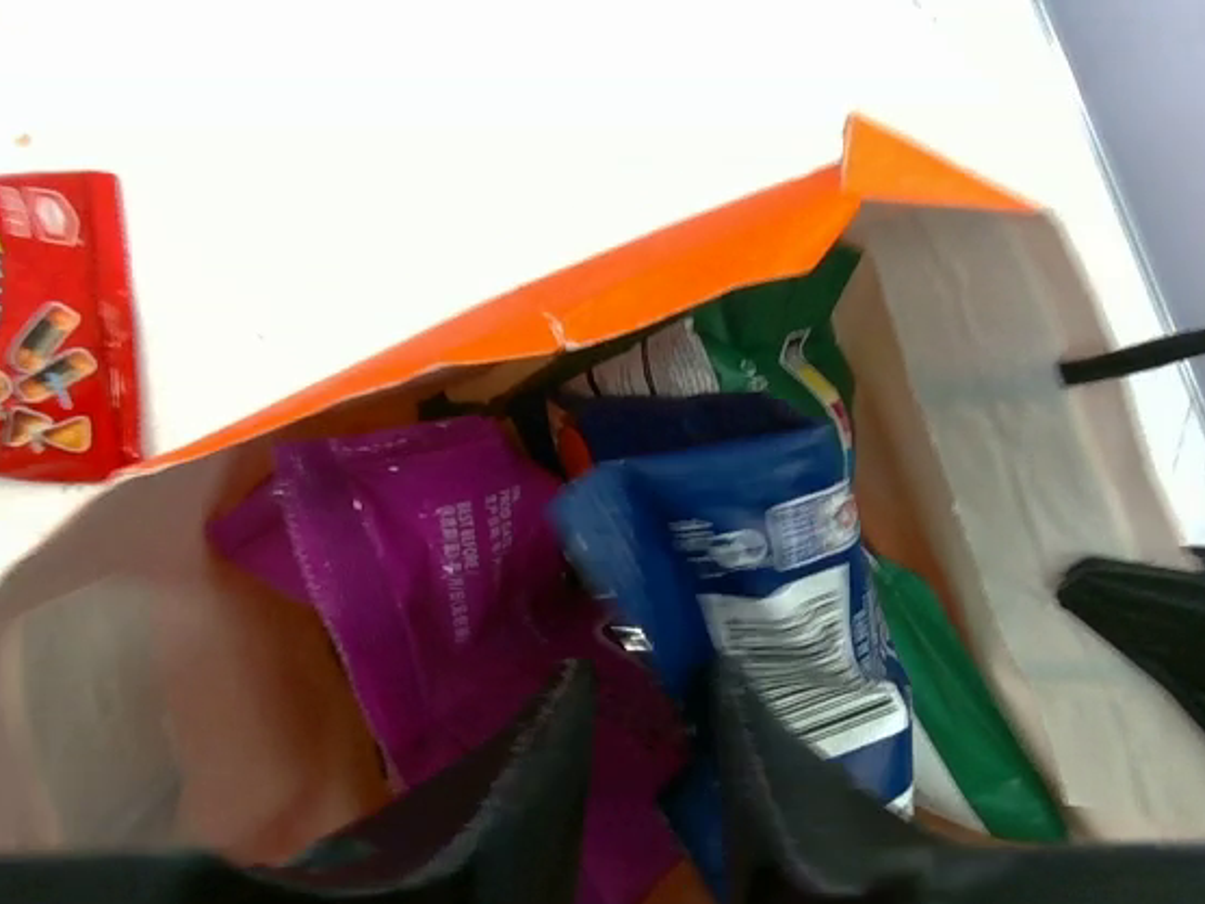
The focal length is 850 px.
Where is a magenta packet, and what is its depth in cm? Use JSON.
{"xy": [423, 551], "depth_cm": 17.8}
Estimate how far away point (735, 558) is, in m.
0.140
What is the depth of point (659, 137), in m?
0.410
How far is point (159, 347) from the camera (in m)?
0.317
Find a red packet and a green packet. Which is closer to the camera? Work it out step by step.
Red packet: at (63, 304), depth ≈ 29.0 cm
Green packet: at (963, 725), depth ≈ 21.0 cm
Compare the depths: 21.0 < 29.0
Closer to the camera: green packet
